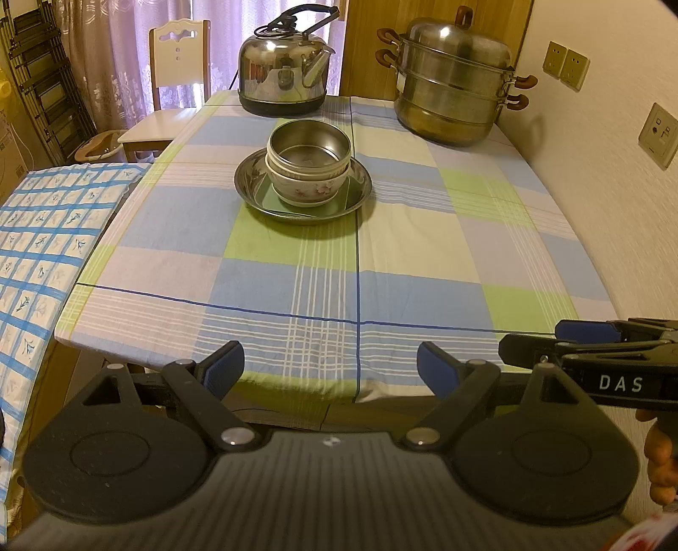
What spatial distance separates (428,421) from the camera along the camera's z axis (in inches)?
2.59

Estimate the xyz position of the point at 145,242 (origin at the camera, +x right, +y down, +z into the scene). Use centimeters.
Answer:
(-26.1, -3.6, 39.1)

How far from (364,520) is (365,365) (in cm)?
28.1

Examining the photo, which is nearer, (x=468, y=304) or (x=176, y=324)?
(x=176, y=324)

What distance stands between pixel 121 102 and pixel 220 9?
908mm

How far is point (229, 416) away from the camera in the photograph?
0.218ft

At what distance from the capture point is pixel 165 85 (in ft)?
4.550

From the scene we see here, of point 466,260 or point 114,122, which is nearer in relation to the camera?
point 466,260

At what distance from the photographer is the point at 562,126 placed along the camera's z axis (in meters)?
0.520

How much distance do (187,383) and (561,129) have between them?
0.804 metres

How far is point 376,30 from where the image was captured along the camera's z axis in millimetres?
649

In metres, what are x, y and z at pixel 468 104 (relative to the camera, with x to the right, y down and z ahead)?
(0.291, -0.344, 0.558)

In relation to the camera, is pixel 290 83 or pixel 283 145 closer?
pixel 283 145

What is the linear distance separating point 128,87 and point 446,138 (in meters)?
1.906

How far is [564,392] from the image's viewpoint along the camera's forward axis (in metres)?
0.067

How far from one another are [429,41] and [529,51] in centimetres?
38.8

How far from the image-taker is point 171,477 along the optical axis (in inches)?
1.70

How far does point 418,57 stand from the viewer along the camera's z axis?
20.97 inches

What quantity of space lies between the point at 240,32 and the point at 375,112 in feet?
3.728

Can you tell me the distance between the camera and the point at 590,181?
0.453m

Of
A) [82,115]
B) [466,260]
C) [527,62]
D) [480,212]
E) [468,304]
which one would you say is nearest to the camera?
[468,304]

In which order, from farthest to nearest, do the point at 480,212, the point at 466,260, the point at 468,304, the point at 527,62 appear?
the point at 527,62 → the point at 480,212 → the point at 466,260 → the point at 468,304

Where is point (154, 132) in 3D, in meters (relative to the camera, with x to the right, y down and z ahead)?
(-0.875, -0.674, 1.289)
